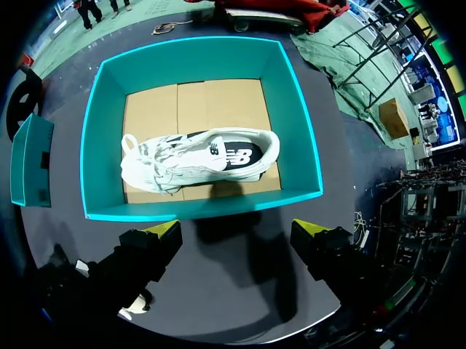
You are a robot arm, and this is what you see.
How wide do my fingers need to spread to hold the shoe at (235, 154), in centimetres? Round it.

That'd be about 8 centimetres.

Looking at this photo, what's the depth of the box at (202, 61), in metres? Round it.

Somewhere near 0.26 metres.

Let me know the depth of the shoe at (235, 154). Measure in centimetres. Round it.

Around 28 centimetres.

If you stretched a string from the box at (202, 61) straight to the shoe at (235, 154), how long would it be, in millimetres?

About 212 millimetres apart.

